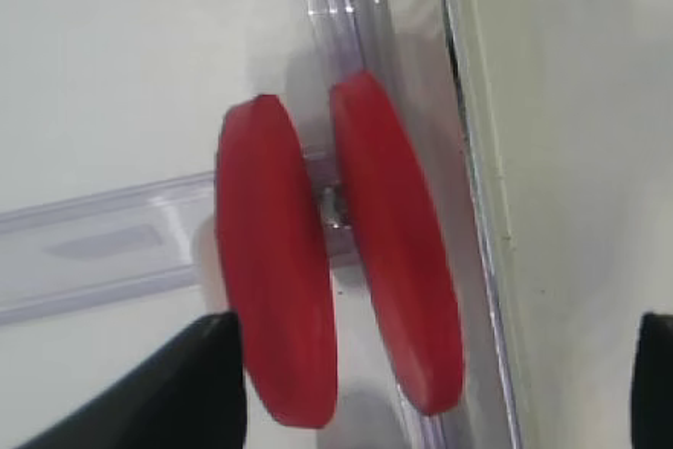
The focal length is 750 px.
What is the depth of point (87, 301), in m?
0.231
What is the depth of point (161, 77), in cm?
21.3
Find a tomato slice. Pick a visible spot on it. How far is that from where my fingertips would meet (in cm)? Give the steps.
Where the fingertips would meet: pixel (441, 343), depth ≈ 12.1 cm
Tomato slice: pixel (269, 226), depth ≈ 15.0 cm
Forward = object depth - fingertip depth = 15.0 - 12.1 = 2.9 cm
Right of the fingertips ≈ -3.4 cm
Down from the fingertips ≈ -1.7 cm
Total distance = √(forward² + right² + down²) = √(2.9² + (-3.4)² + (-1.7)²) = 4.8 cm
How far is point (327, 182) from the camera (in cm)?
22.4
